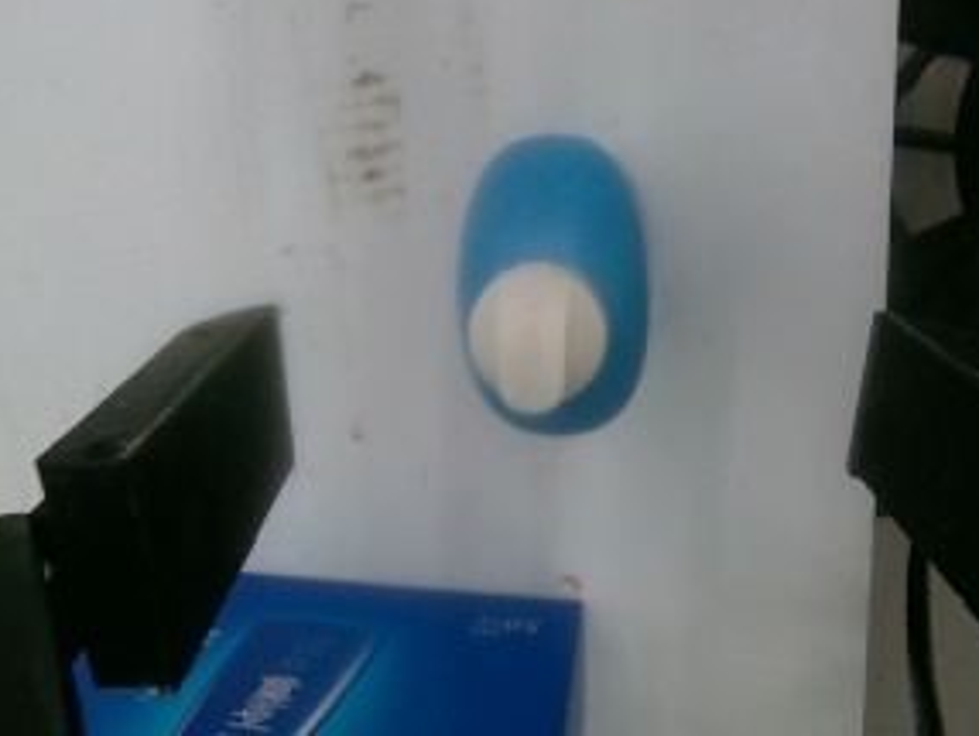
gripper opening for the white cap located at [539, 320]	3.1cm
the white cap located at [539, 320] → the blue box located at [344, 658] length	24.7cm
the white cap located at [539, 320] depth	16.9cm
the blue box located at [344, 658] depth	34.3cm
